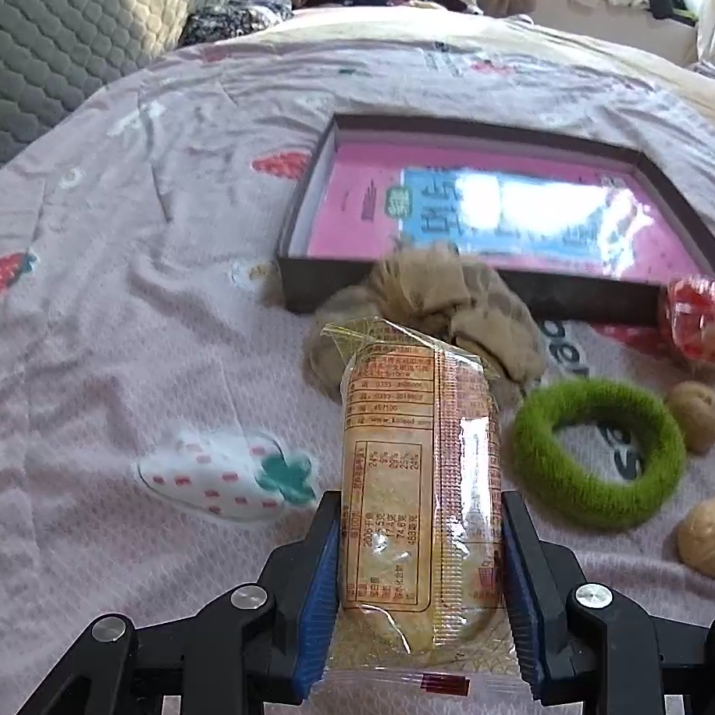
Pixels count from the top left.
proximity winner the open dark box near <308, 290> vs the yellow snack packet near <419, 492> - The yellow snack packet
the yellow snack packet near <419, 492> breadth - 37 mm
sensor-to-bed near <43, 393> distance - 194 mm
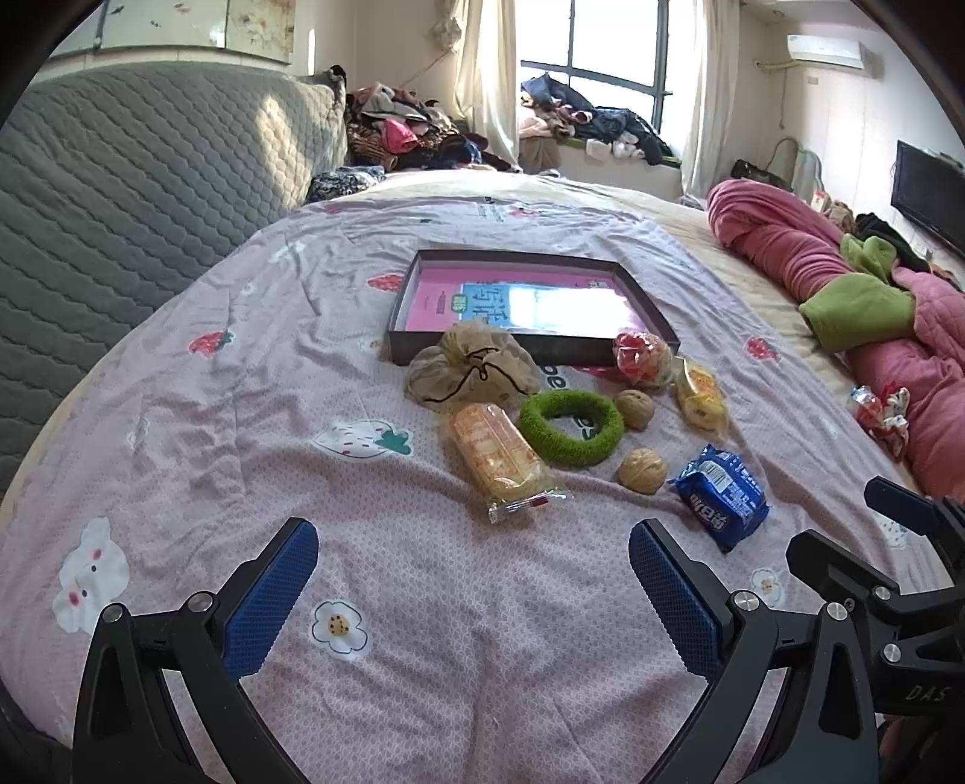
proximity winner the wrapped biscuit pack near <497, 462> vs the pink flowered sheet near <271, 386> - The wrapped biscuit pack
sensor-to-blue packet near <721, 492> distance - 209 mm
